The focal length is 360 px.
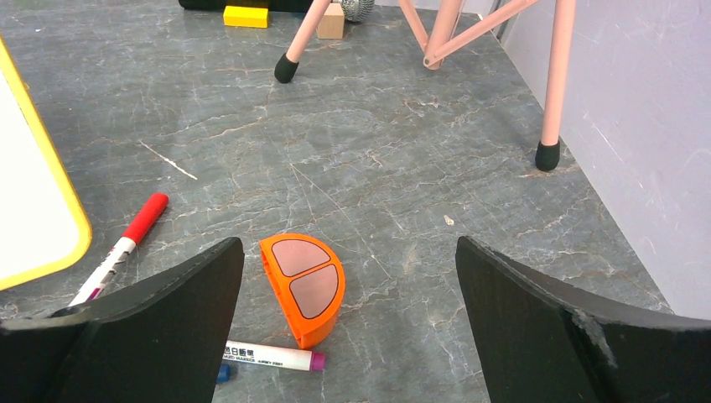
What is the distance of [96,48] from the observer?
0.373 meters

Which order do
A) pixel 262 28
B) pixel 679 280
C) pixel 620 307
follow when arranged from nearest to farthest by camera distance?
pixel 620 307 < pixel 679 280 < pixel 262 28

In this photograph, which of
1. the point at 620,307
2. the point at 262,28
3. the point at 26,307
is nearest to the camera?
the point at 620,307

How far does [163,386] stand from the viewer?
0.086m

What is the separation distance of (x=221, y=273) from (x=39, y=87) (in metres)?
0.341

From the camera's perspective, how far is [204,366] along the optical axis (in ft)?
0.354

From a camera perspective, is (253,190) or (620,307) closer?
(620,307)

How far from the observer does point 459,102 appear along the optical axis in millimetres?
386

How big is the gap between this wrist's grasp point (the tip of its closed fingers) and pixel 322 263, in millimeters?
69

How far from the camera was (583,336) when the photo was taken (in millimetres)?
68

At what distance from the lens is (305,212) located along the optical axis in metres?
0.274

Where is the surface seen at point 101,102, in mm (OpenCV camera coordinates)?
(-227, -90, 323)

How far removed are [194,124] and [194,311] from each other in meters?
0.257

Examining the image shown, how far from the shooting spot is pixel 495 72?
432 millimetres

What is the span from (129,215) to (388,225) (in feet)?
0.612

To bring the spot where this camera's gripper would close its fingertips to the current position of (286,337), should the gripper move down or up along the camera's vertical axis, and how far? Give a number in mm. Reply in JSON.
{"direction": "down", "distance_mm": 63}

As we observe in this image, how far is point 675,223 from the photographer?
27.7 cm

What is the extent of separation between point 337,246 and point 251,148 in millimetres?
120

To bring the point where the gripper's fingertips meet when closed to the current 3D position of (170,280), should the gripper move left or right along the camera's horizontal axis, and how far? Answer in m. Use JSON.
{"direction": "left", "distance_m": 0.047}

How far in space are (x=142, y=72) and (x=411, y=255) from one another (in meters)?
0.317

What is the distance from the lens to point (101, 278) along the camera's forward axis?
0.207 metres

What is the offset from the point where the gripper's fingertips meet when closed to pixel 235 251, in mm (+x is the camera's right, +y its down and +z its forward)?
(-43, 1, -15)

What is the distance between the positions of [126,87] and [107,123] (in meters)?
0.053

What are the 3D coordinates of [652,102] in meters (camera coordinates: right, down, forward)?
(0.243, -0.082, 0.292)

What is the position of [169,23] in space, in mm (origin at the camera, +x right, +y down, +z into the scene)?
(-215, -209, 419)

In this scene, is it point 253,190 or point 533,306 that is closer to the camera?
point 533,306

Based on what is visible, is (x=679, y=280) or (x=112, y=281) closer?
(x=112, y=281)
